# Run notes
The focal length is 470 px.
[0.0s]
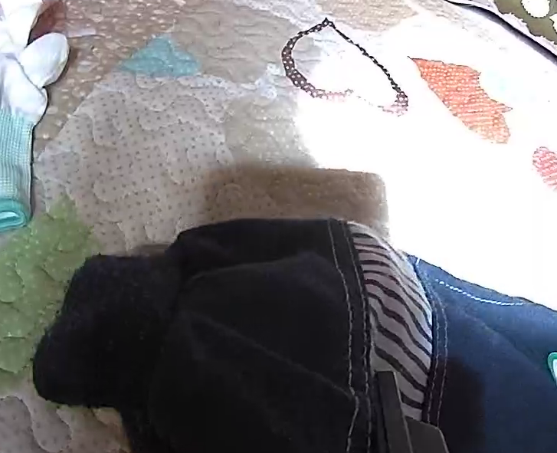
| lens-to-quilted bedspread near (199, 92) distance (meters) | 0.27 |
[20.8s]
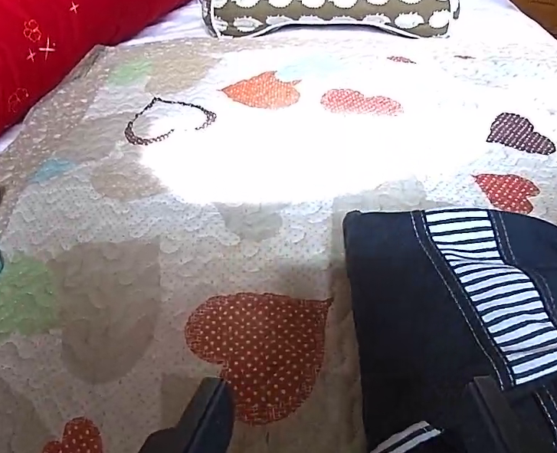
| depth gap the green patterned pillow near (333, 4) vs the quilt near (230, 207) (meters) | 0.31 |
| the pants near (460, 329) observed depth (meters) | 0.20 |
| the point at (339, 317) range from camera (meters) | 0.28 |
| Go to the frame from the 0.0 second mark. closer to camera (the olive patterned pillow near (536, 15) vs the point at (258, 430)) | point at (258, 430) |
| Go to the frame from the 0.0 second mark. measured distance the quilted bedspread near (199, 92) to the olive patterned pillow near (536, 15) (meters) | 0.47 |
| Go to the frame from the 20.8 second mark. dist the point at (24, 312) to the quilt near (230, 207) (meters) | 0.18 |
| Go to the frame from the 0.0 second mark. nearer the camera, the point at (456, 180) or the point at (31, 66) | point at (31, 66) |
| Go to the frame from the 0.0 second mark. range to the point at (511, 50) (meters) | 0.50 |
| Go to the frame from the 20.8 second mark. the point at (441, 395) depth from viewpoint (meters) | 0.18 |
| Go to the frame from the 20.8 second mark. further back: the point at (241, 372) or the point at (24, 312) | point at (24, 312) |
